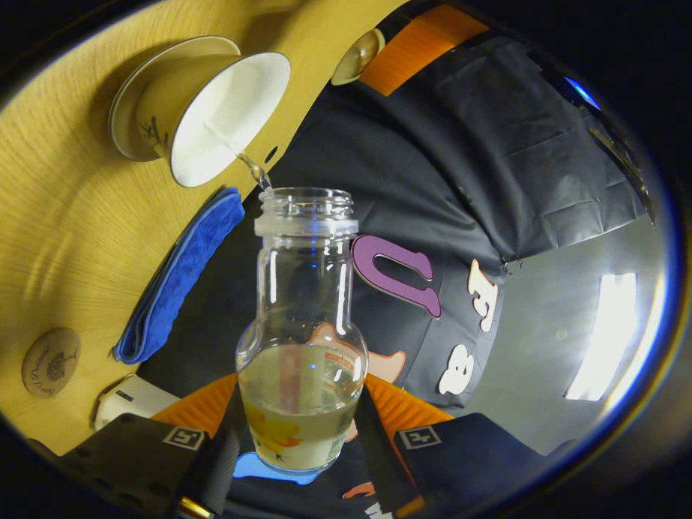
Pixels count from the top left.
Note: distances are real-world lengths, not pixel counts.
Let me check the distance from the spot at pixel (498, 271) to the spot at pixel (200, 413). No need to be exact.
roughly 153cm
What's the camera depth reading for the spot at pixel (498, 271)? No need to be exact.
roughly 124cm
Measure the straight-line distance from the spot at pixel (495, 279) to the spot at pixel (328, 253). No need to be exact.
roughly 142cm
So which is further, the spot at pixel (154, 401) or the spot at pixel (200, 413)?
the spot at pixel (154, 401)
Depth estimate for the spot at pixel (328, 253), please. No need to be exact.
roughly 9cm
